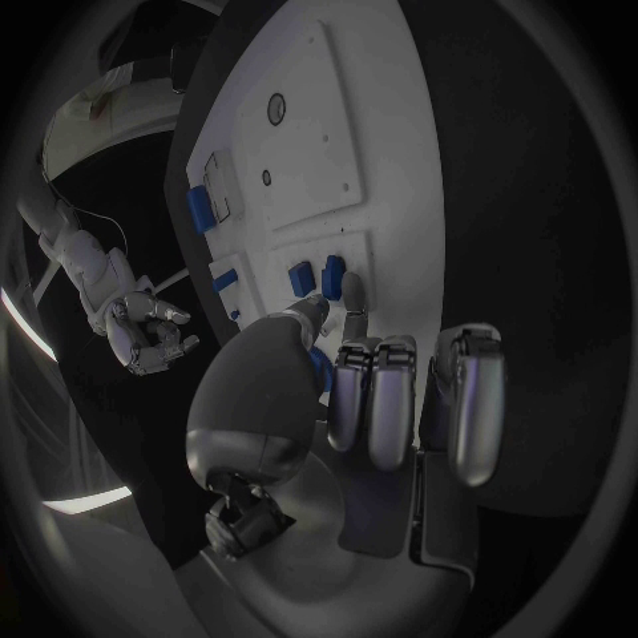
What's the z-distance of the spot at pixel (x=400, y=209) from the camera? Report lengths in cm.
10.0

The spot at pixel (x=319, y=133) — depth? Report lengths in cm.
9.8

Can you tell how much farther the camera is from the spot at pixel (x=215, y=174) than from the spot at pixel (x=339, y=158)? Report lengths in cm.
7.0

How far away does the spot at pixel (x=456, y=235) sit from the point where this was shot? Report lengths in cm.
9.0

I'd like to know the distance between the spot at pixel (x=319, y=133) and the spot at pixel (x=456, y=235). Report lengths in cm.
10.5

distance camera the spot at pixel (x=184, y=286)
Report lengths in cm.
98.6

Please tell me the depth of the spot at pixel (x=463, y=212) as seen from the camera. Report lengths in cm.
8.2

Say how far the spot at pixel (x=400, y=209) is from the spot at pixel (x=463, y=212). Report lengths in cm.
4.0

